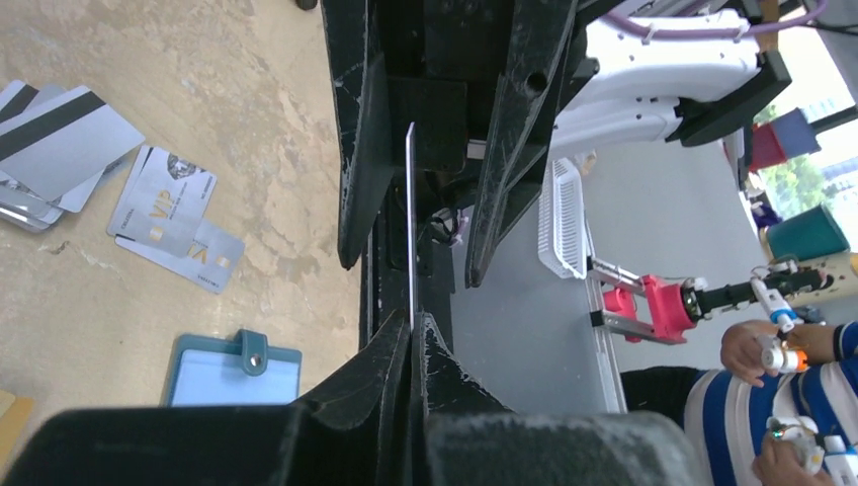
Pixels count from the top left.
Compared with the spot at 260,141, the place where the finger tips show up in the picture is lower.
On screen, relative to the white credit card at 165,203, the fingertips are lower.
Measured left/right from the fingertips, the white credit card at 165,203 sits 0.215m to the left.
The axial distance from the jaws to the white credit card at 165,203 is 0.185m.
